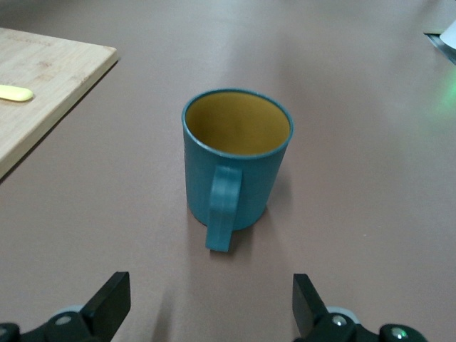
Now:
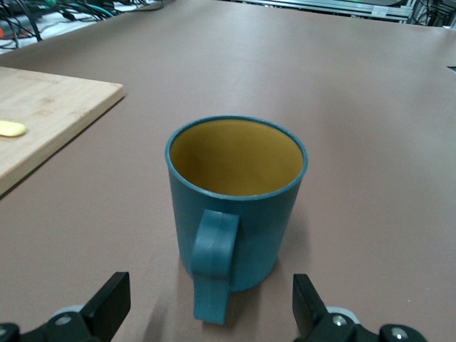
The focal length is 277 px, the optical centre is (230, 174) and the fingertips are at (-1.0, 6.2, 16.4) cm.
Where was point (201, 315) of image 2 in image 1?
[212, 245]
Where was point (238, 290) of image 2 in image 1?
[236, 229]
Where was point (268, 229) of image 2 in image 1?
[262, 181]
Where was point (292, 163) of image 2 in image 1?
[281, 129]
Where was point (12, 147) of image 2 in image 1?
[24, 111]
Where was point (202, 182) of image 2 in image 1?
[212, 143]
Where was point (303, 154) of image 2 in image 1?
[289, 123]
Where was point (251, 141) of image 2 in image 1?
[247, 110]
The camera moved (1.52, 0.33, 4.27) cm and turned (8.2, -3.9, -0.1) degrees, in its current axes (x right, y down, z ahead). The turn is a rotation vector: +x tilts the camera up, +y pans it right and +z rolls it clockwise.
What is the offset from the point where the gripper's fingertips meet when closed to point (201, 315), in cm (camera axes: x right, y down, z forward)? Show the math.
In image 1: (212, 245)
Lens distortion: small
Corrected for the turn = (212, 245) rotated by (-8.2, 3.9, 0.1) degrees = (230, 289)
Disparity in x = 230 - 201 = 29 px
Pixels from centre = 230 - 230 = 0 px
Depth = (focal length * move right - pixels from centre * move ahead) / disparity = (277 * 1.52 - 0 * 4.27) / 29 = (421.04 - 0) / 29 = 421.04 / 29 = 14.5 cm
Right of the camera = (x - centre x) * depth / focal length = (201 - 230) * 14.5 / 277 = -1.5 cm
Down from the camera = (y - centre y) * depth / focal length = (315 - 174) * 14.5 / 277 = 7.4 cm
From the fingertips = (right, down, depth) - fingertips = (-1.5, 7.4, 14.5) - (-1.0, 6.2, 16.4) = (-0.5, 1.2, -1.9) cm
Between the fingers? maybe
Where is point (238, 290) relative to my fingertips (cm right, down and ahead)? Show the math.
In image 1: (236, 229)
Lens distortion: small
Corrected for the turn = (236, 229) rotated by (-8.2, 3.9, 0.1) degrees = (255, 272)
Disparity in y = 272 - 290 = -18 px
Pixels from centre = 272 - 174 = 98 px
Depth = (focal length * move down - pixels from centre * move ahead) / disparity = (277 * 0.33 - 98 * 4.27) / (-18) = (91.41 - 418.46) / (-18) = -327.05 / (-18) = 18.2 cm
Right of the camera = (x - centre x) * depth / focal length = (238 - 230) * 18.2 / 277 = 0.5 cm
Down from the camera = (y - centre y) * depth / focal length = (290 - 174) * 18.2 / 277 = 7.6 cm
From the fingertips = (right, down, depth) - fingertips = (0.5, 7.6, 18.2) - (-1.0, 6.2, 16.4) = (1.5, 1.4, 1.8) cm
Between the fingers? no
